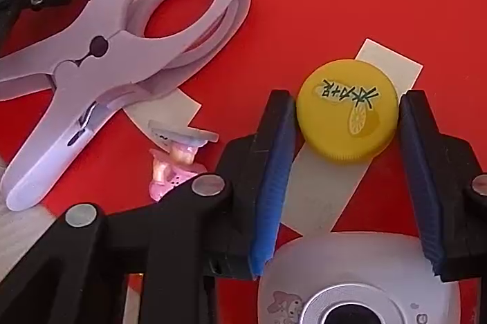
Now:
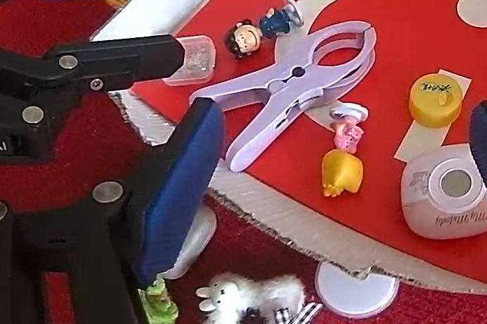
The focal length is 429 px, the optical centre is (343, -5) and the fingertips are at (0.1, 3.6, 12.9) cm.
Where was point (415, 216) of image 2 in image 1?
out of view
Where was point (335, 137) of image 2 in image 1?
[151, 183]
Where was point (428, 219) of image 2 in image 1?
out of view
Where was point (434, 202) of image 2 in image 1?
out of view
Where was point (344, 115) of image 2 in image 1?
[171, 140]
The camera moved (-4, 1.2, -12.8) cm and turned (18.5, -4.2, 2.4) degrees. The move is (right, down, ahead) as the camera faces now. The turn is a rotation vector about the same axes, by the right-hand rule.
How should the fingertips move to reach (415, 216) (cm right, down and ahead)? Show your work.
Same point in image 1: out of view, so can't triangulate
Estimated depth ~ 17.7 cm
Right of the camera ~ 3.3 cm
Down from the camera ~ 10.2 cm
From the fingertips = (right, down, depth) - fingertips = (3.3, 10.2, 17.7) - (0.1, 3.6, 12.9) = (3.2, 6.6, 4.8) cm
Between the fingers? no
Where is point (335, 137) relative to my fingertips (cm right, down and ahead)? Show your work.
Same point in image 1: (151, 183)
Lens distortion: large, but it mostly cancels out here
Without the rotation = (151, 183) rotated by (-18.5, 4.2, -2.4) degrees = (161, 382)
Shift in y = 382 - 137 = 245 px
Pixels from centre = 382 - (-5) = 387 px
Depth = (focal length * move down - pixels from centre * move ahead) / shift = (429 * 1.2 - 387 * (-12.8)) / 245 = (514.8 - (-4953.6)) / 245 = 5468.4 / 245 = 22.3 cm
Right of the camera ~ -0.4 cm
Down from the camera ~ 7.7 cm
From the fingertips = (right, down, depth) - fingertips = (-0.4, 7.7, 22.3) - (0.1, 3.6, 12.9) = (-0.5, 4.1, 9.4) cm
Between the fingers? no
